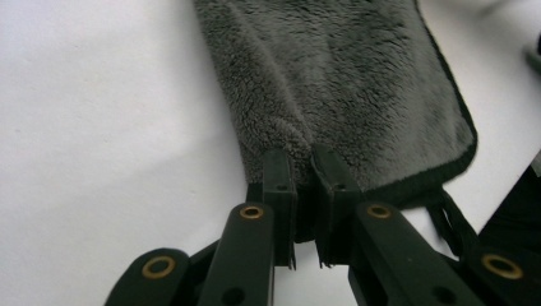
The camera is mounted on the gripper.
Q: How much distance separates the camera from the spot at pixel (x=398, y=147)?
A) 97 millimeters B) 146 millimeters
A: B
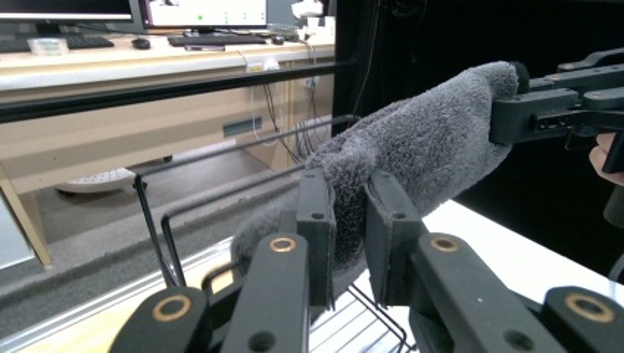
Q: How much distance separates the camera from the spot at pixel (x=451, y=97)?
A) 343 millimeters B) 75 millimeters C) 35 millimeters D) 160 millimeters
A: D
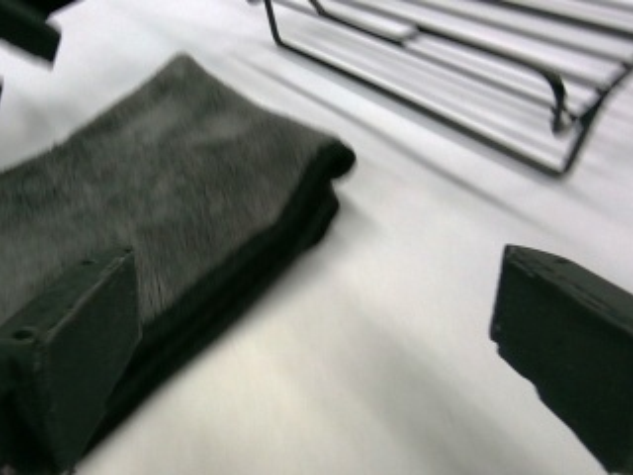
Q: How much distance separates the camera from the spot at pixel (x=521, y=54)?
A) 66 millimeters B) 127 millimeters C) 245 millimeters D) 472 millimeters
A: C
